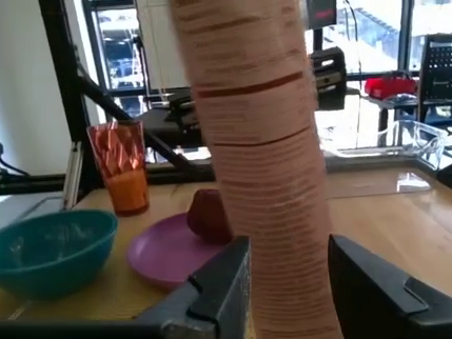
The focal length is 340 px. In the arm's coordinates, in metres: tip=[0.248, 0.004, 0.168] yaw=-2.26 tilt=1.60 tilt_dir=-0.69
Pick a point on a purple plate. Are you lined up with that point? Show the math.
Purple plate: pixel (169, 252)
Going straight down, the gripper lands: below the image
Offset right in the image ≈ -0.141 m
Offset up in the image ≈ 0.316 m
Image right, in the arm's axes = (cos(yaw), sin(yaw)) = (cos(-2.26), sin(-2.26)) = (-0.636, -0.772)
Image up, in the arm's axes = (-sin(yaw), cos(yaw)) = (0.772, -0.636)
Move = offset right × image right + offset up × image up = -0.141 × (-0.636, -0.772) + 0.316 × (0.772, -0.636) = (0.334, -0.092) m
Goal = tip + move = (0.248, 0.004) + (0.334, -0.092) = (0.582, -0.088) m
Length of the move = √(0.334² + (-0.092)²) = 0.346 m
Lined up (within 0.02 m)? 0.346 ≥ 0.02, so no
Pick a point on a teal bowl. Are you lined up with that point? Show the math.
Teal bowl: pixel (63, 235)
Going straight down, the gripper lands: below the image
Offset right in the image ≈ -0.279 m
Offset up in the image ≈ 0.315 m
Image right, in the arm's axes = (cos(yaw), sin(yaw)) = (cos(-2.26), sin(-2.26)) = (-0.636, -0.772)
Image up, in the arm's axes = (-sin(yaw), cos(yaw)) = (0.772, -0.636)
Move = offset right × image right + offset up × image up = -0.279 × (-0.636, -0.772) + 0.315 × (0.772, -0.636) = (0.421, 0.015) m
Goal = tip + move = (0.248, 0.004) + (0.421, 0.015) = (0.669, 0.019) m
Length of the move = √(0.421² + 0.015²) = 0.421 m
Lined up (within 0.02 m)? 0.421 ≥ 0.02, so no
